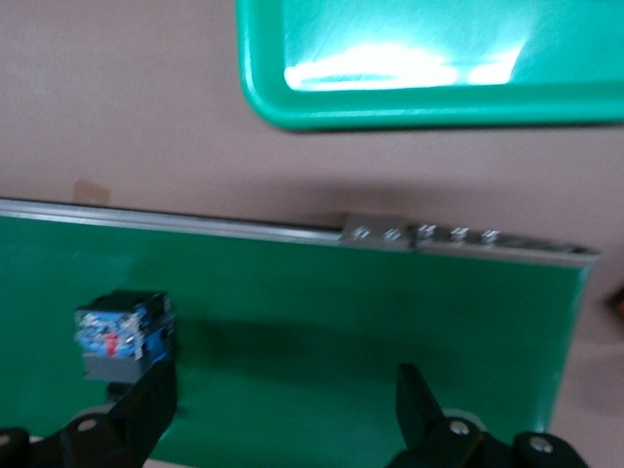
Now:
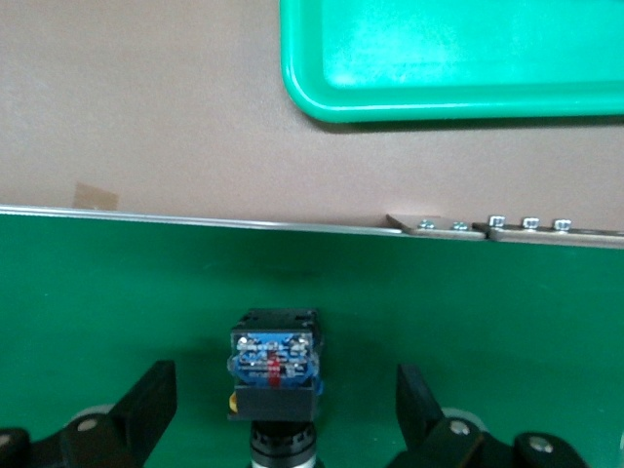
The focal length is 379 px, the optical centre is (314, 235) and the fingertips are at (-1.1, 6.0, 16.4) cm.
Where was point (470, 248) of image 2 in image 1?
[394, 257]
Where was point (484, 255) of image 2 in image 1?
[406, 265]
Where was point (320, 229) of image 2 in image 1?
[260, 236]
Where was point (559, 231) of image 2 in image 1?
[483, 243]
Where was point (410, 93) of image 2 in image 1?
[366, 98]
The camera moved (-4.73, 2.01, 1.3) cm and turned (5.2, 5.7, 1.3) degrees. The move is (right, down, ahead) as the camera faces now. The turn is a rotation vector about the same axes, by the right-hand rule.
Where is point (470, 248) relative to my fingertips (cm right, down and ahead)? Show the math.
Match in image 1: (394, 257)
Lens distortion: small
Corrected for the turn = (394, 257) rotated by (-5.2, -5.7, -1.3) degrees = (357, 290)
Disparity in x = 357 - 470 = -113 px
Pixels from centre = 357 - 314 = 43 px
Depth = (focal length × move right - pixels from centre × move ahead) / disparity = (379 × (-4.73) - 43 × 1.3) / (-113) = (-1792.67 - 55.9) / (-113) = -1848.57 / (-113) = 16.4 cm
Right of the camera = (x - centre x) × depth / focal length = (470 - 314) × 16.4 / 379 = 6.8 cm
Down from the camera = (y - centre y) × depth / focal length = (248 - 235) × 16.4 / 379 = 0.6 cm
From the fingertips = (right, down, depth) - fingertips = (6.8, 0.6, 16.4) - (-1.1, 6.0, 16.4) = (7.9, -5.4, 0.0) cm
Between the fingers? no
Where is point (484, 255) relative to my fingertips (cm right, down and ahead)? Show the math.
Match in image 1: (406, 265)
Lens distortion: small
Corrected for the turn = (406, 265) rotated by (-5.2, -5.7, -1.3) degrees = (369, 297)
Disparity in x = 369 - 484 = -115 px
Pixels from centre = 369 - 314 = 55 px
Depth = (focal length × move right - pixels from centre × move ahead) / disparity = (379 × (-4.73) - 55 × 1.3) / (-115) = (-1792.67 - 71.5) / (-115) = -1864.17 / (-115) = 16.2 cm
Right of the camera = (x - centre x) × depth / focal length = (484 - 314) × 16.2 / 379 = 7.3 cm
Down from the camera = (y - centre y) × depth / focal length = (255 - 235) × 16.2 / 379 = 0.9 cm
From the fingertips = (right, down, depth) - fingertips = (7.3, 0.9, 16.2) - (-1.1, 6.0, 16.4) = (8.4, -5.1, -0.2) cm
Between the fingers? no
